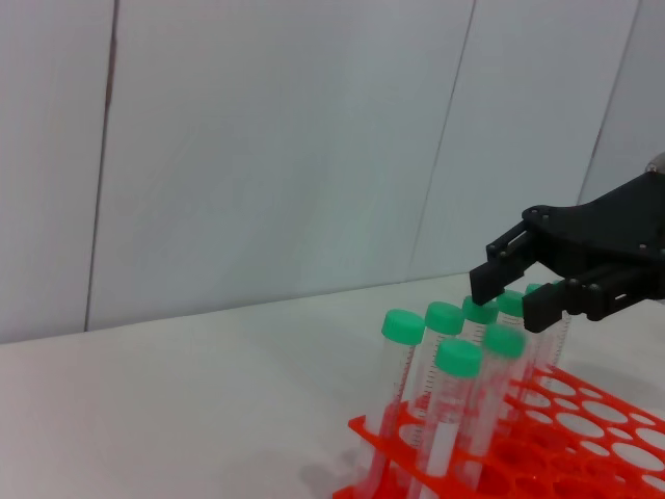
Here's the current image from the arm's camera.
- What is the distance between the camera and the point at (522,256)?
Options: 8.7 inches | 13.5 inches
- 13.5 inches
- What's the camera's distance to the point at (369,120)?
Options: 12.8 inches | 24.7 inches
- 24.7 inches
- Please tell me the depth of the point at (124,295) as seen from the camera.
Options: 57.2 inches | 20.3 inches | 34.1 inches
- 20.3 inches
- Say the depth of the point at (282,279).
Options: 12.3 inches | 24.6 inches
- 24.6 inches
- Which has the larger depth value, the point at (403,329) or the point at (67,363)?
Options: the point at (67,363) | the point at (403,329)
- the point at (67,363)
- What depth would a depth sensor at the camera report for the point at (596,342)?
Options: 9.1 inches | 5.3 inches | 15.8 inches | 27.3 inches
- 27.3 inches
